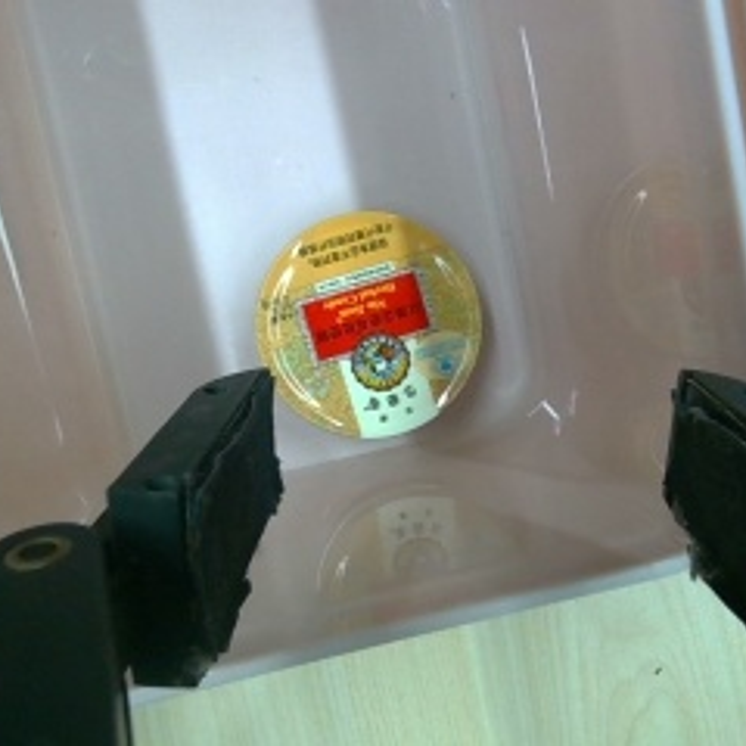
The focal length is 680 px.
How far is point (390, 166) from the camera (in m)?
0.228
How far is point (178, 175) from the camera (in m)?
0.221
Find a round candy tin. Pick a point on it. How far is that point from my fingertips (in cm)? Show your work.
Where the fingertips would meet: at (465, 411), depth ≈ 11.2 cm
Round candy tin: at (371, 312), depth ≈ 20.7 cm
Forward = object depth - fingertip depth = 20.7 - 11.2 = 9.5 cm
Right of the fingertips ≈ -2.1 cm
Down from the fingertips ≈ -2.5 cm
Straight-line distance = √(forward² + right² + down²) = √(9.5² + (-2.1)² + (-2.5)²) = 10.0 cm
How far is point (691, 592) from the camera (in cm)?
25.4
